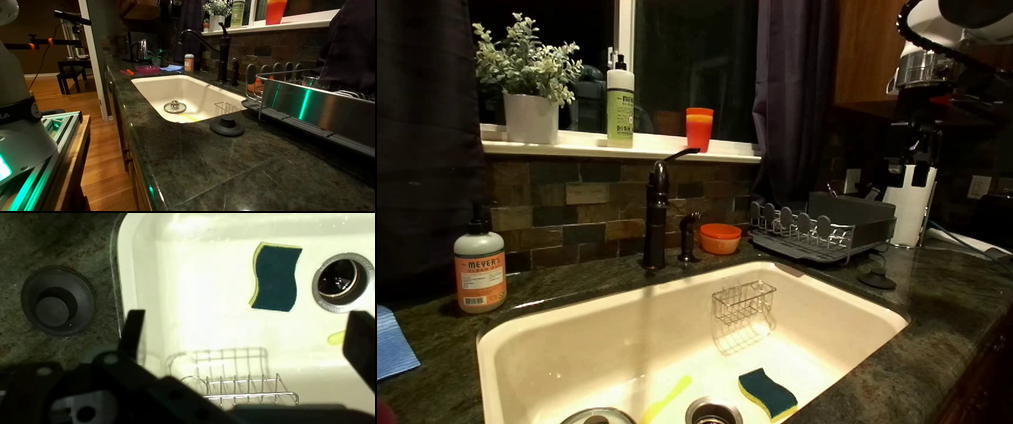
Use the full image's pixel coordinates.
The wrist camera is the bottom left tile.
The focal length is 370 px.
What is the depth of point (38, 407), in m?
0.092
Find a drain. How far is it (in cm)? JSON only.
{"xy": [344, 282], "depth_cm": 66.7}
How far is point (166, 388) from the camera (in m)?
0.093
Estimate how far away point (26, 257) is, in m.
0.412
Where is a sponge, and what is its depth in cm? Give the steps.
Pixel: (276, 278)
Edge pixels: (271, 310), (279, 244)
Apparent size = √((279 - 271)² + (310 - 244)²) = 66 px
Actual size ≈ 12.0 cm
Depth = focal length · actual size / apparent size = 370 · 12.0 / 66 = 67.3 cm
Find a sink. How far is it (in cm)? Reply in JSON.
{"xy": [204, 278], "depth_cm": 64.5}
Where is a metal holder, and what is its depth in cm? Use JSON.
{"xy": [247, 394], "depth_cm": 68.4}
